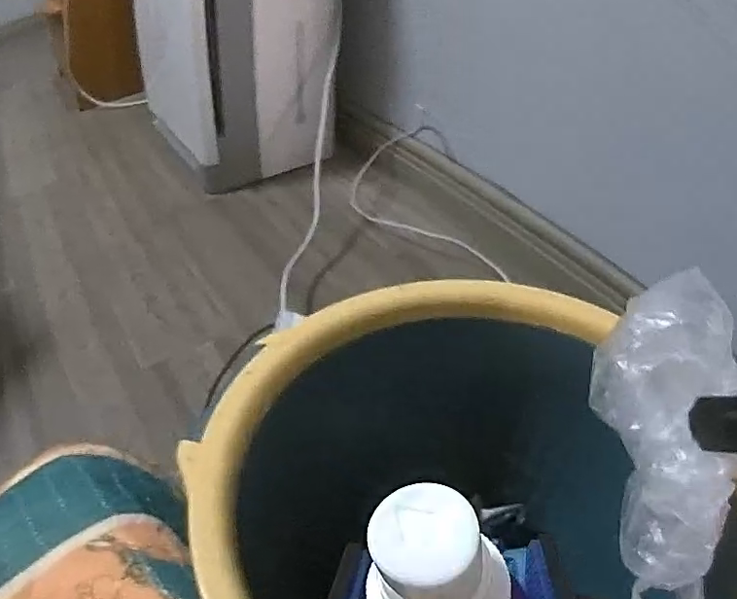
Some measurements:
1. Compared with the point at [508, 13], is the point at [346, 377] closer to the camera?
yes
2. which is deeper the point at [20, 458] or the point at [325, 502]
Reply in plain English.
The point at [20, 458] is farther.
3. Guess how far the point at [682, 255] is from the lens. Report lengths in centimetres. Reply in plain English.
Its depth is about 58.0 cm.
4. Who's farther from the camera here, the point at [52, 214] or the point at [516, 134]? Reply in plain English.
The point at [52, 214] is farther.
